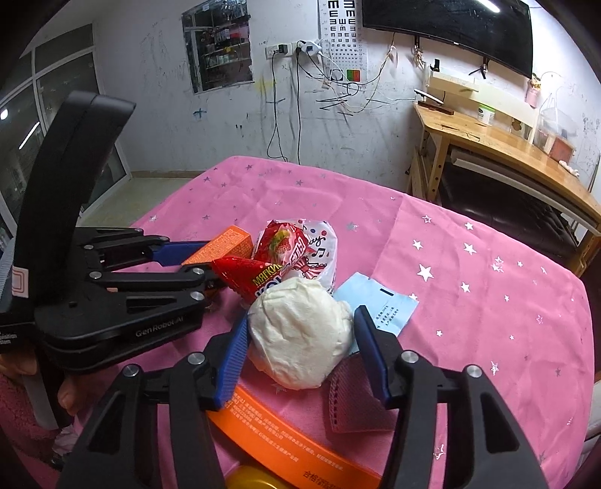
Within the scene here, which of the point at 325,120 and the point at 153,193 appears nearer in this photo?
the point at 325,120

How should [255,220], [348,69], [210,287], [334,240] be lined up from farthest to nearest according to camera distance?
[348,69] > [255,220] > [334,240] > [210,287]

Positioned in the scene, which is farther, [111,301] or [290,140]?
[290,140]

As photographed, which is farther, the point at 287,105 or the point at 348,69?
the point at 287,105

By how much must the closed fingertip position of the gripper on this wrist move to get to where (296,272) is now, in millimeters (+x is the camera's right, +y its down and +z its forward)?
(-4, -27, 2)

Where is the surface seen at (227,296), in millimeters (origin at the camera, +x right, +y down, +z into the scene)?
(-55, 29, 163)

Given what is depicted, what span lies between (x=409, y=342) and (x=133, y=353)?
5.96 inches

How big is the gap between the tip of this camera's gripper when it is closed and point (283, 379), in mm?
38

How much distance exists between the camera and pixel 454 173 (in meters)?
0.846

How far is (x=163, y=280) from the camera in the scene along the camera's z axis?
0.327ft

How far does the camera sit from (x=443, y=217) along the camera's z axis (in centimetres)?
21.3

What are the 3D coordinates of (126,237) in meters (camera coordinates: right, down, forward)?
(-0.126, -0.014, 0.131)

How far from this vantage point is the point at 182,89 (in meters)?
1.320

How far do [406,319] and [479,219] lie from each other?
2.703 feet

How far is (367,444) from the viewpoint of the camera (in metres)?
0.090

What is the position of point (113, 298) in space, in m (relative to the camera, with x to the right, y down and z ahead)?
(-0.076, 0.017, 0.069)

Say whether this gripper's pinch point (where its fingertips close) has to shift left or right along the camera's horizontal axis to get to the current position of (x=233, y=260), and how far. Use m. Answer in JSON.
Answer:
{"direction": "left", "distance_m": 0.040}

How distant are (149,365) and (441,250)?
25.4cm

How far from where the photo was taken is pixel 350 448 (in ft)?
0.295

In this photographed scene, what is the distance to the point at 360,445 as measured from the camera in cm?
9.0

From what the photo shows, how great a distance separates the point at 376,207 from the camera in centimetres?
22.7

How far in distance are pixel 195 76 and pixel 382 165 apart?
1.538m

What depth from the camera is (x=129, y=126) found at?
5.796ft

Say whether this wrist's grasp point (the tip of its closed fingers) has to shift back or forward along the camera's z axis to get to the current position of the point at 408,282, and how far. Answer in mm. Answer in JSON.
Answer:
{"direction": "forward", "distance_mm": 32}

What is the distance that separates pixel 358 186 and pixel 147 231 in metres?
0.256

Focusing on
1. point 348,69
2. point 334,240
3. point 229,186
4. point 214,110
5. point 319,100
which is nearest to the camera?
point 334,240

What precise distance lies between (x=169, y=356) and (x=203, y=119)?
1.928 metres
